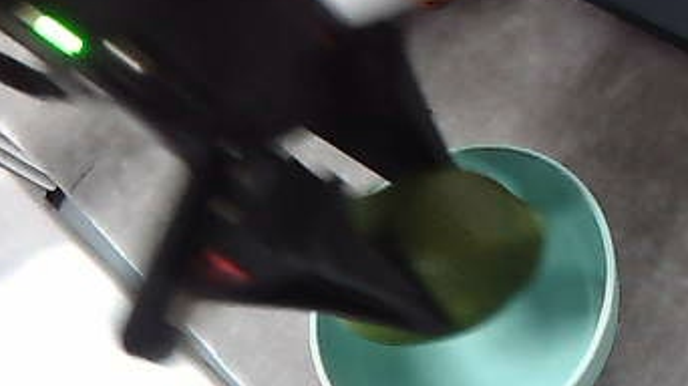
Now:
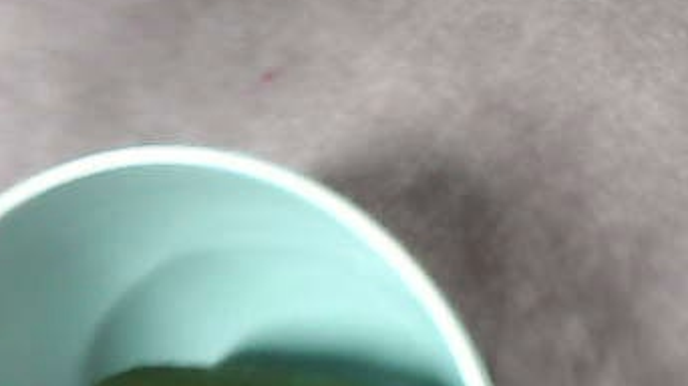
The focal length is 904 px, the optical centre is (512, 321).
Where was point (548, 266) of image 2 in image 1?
[627, 217]
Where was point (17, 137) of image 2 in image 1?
hidden
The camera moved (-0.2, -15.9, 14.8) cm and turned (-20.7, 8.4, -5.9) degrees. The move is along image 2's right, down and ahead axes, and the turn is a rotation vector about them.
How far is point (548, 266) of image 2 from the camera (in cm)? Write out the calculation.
Same point in image 1: (627, 217)
Lens distortion: small
Without the rotation = (627, 217) rotated by (20.7, -8.4, 5.9) degrees = (527, -135)
Disparity in y = -135 - 266 = -401 px
Pixels from centre = -135 - 321 = -456 px
Depth = (focal length · move down - pixels from centre · move ahead) / disparity = (904 · (-15.9) - (-456) · 14.8) / (-401) = (-14373.6 - (-6748.8)) / (-401) = -7624.8 / (-401) = 19.0 cm
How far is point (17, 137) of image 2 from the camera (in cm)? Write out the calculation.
Same point in image 1: hidden, so can't triangulate
Depth by eye ≈ 21.7 cm
